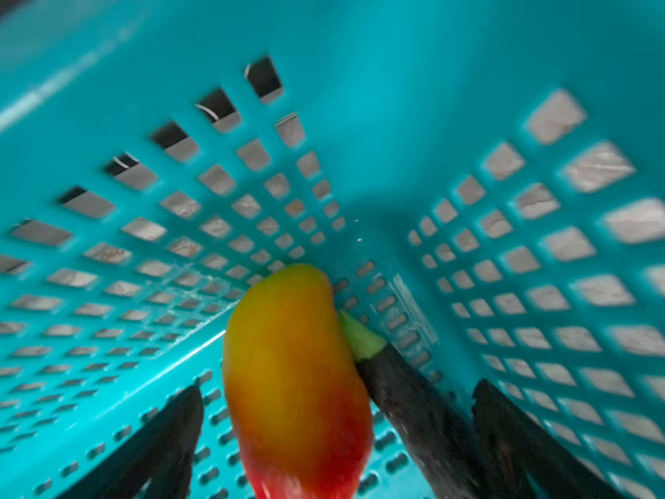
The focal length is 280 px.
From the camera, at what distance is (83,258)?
0.067 meters

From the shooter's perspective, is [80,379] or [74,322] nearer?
[74,322]

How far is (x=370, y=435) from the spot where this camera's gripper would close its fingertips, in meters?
0.014

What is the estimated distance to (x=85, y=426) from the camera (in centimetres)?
13.7

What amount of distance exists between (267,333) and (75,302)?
51mm

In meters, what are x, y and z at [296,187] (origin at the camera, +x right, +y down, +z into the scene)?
(-0.011, -0.018, 0.085)

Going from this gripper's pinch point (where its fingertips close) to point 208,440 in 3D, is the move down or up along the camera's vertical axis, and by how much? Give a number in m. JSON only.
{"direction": "down", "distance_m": 0.034}

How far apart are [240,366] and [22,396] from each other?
80mm

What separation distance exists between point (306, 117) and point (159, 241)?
0.049 m

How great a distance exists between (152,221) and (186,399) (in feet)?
0.172

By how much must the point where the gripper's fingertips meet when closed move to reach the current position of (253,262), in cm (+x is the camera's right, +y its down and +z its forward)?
(-3.1, -4.4, 1.1)

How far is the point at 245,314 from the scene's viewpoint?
94 mm

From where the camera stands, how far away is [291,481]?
0.081 meters

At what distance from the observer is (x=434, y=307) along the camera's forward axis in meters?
0.121

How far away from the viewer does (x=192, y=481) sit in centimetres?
13.0

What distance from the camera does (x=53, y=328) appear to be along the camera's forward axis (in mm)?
83

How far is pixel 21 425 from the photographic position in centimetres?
11.5

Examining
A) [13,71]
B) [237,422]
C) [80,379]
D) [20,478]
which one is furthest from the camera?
[20,478]

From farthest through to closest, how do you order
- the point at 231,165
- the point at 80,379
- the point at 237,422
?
1. the point at 80,379
2. the point at 237,422
3. the point at 231,165

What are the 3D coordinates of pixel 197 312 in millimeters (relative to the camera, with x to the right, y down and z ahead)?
(-55, 23, 115)

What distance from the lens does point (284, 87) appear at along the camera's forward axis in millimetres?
58

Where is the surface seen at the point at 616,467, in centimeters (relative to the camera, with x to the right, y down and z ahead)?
(7.7, 5.5, 7.5)

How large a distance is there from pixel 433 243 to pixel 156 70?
0.295 feet

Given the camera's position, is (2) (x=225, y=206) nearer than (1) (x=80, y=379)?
Yes

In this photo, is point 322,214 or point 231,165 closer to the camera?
point 231,165

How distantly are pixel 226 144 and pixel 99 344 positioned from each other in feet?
0.277

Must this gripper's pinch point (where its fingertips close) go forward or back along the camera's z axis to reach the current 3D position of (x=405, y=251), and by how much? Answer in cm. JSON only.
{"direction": "forward", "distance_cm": 2.8}
